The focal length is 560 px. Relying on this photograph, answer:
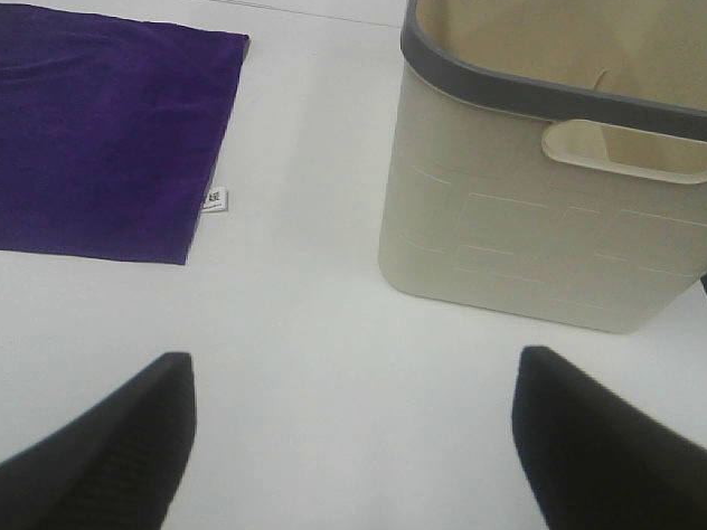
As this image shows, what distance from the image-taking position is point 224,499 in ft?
1.046

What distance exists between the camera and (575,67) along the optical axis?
565 mm

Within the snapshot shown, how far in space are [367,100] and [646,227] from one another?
320 mm

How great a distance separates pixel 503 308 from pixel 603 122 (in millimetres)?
172

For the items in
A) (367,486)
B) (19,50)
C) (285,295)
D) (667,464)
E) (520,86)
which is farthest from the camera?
(19,50)

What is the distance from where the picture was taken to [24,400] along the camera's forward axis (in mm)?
342

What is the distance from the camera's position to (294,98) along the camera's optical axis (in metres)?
0.549

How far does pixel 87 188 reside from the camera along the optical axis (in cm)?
44.7

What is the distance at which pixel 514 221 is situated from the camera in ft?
1.062

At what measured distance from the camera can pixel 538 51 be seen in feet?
1.893

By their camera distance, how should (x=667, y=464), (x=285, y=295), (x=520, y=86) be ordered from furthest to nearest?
(x=285, y=295)
(x=520, y=86)
(x=667, y=464)

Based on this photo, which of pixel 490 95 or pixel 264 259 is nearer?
pixel 490 95

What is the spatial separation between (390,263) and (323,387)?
99 millimetres

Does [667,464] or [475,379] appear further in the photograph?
[475,379]

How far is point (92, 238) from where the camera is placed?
1.374 feet

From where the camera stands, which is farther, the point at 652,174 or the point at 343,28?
the point at 343,28

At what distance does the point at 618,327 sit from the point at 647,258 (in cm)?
7.8

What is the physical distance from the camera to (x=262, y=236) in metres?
0.437

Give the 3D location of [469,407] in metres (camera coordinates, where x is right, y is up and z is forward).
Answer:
(0.074, -0.091, 0.364)

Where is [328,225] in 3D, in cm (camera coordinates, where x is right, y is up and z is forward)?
(-2.0, 3.2, 45.0)

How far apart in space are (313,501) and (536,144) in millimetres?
227

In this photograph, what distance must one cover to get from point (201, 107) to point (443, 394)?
0.341 m

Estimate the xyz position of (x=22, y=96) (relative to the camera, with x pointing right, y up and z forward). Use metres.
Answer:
(-0.297, 0.151, 0.502)
